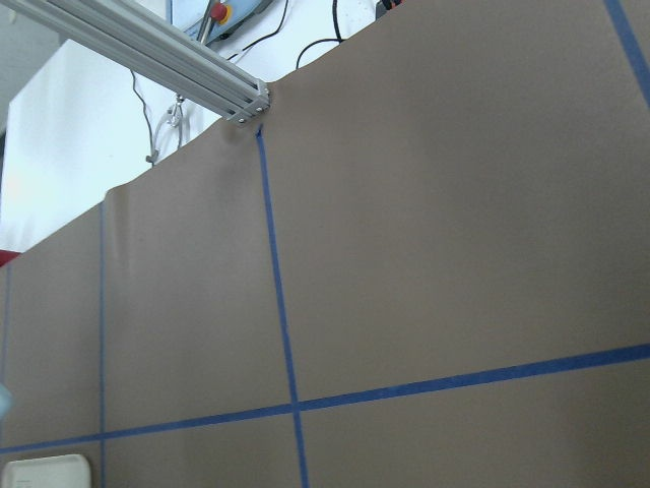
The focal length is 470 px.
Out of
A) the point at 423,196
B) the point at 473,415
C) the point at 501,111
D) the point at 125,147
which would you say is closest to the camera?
the point at 473,415

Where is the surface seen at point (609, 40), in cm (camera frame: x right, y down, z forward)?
(23.2, -16.6, 38.3)

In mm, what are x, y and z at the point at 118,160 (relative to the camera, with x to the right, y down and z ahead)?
(-469, -186, 1059)

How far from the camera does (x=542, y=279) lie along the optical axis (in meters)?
0.382

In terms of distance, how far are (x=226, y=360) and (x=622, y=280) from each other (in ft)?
1.428

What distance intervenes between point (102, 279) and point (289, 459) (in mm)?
490

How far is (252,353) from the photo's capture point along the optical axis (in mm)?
563

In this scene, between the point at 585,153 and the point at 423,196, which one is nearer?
the point at 585,153

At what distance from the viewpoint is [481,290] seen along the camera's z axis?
0.410m

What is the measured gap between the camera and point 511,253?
40.1 centimetres

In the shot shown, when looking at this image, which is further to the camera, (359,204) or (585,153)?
(359,204)

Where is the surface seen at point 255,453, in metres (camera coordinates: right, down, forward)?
(-0.080, 0.240, 0.532)

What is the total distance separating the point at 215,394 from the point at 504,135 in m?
0.446

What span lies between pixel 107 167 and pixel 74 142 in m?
0.209

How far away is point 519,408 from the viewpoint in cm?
37.6

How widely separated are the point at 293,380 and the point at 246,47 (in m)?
0.612

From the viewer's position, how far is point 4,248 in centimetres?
137.6

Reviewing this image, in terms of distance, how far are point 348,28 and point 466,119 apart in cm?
33.8

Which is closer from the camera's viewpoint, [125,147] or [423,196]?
[423,196]

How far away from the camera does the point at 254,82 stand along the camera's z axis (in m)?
0.593

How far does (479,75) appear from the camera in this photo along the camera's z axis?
1.467 feet

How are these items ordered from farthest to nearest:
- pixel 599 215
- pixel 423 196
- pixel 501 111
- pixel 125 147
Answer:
pixel 125 147 → pixel 423 196 → pixel 501 111 → pixel 599 215

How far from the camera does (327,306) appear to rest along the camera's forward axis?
0.507 metres
